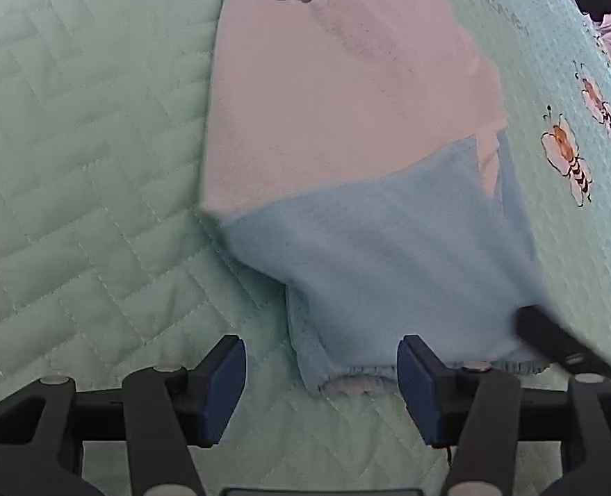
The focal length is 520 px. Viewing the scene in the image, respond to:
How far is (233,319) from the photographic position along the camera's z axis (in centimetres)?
18.5

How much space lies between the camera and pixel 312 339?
7.47 inches

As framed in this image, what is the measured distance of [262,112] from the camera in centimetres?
20.5

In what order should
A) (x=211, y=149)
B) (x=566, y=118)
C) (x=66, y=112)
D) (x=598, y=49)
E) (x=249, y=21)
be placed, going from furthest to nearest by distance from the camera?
(x=598, y=49)
(x=566, y=118)
(x=249, y=21)
(x=211, y=149)
(x=66, y=112)

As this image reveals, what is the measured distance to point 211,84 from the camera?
0.703 ft

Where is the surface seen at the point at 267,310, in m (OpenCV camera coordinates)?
(-0.015, 0.024, 0.196)

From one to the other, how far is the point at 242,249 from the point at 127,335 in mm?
51

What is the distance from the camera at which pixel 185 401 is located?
0.324 feet

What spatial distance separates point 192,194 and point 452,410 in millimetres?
132

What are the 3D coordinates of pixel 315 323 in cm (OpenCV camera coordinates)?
(0.4, 2.7, 18.7)

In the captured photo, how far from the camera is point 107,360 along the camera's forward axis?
0.495 ft

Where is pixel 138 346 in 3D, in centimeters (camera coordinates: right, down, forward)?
(-5.4, 3.2, 15.9)

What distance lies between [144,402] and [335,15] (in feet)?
0.74

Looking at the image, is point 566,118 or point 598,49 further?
point 598,49

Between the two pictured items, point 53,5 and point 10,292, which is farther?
point 53,5

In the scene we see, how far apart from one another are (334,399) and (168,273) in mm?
81

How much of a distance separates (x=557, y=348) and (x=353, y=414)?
0.299 ft

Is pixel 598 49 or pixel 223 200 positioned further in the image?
pixel 598 49

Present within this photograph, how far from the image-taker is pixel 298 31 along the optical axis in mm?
236

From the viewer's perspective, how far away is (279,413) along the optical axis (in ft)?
0.60

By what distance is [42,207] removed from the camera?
0.505 ft

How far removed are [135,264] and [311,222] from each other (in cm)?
6.4

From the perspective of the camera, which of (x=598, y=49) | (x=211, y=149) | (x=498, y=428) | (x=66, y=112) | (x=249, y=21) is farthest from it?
(x=598, y=49)
